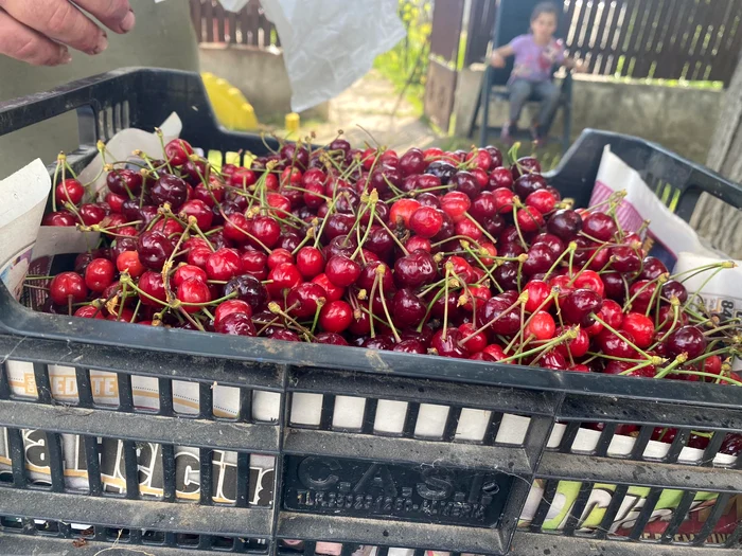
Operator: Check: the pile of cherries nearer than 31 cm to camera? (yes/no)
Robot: No
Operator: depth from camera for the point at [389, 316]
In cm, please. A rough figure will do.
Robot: I'd say 54 cm.
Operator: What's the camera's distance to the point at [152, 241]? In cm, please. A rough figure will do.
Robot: The camera is 55 cm from the point at [152, 241].
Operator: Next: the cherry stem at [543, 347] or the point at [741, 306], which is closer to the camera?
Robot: The cherry stem at [543, 347] is closer to the camera.
